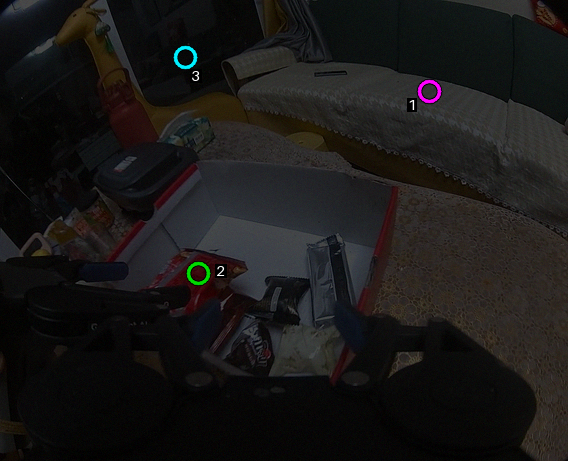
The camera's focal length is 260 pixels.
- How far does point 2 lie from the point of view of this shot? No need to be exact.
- 10 inches.
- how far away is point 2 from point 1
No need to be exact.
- 42 inches.
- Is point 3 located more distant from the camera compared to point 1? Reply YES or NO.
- YES.
